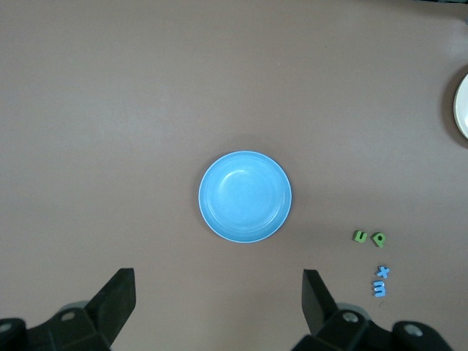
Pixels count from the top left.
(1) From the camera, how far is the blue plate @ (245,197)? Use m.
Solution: 0.631
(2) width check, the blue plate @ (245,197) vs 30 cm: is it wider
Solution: no
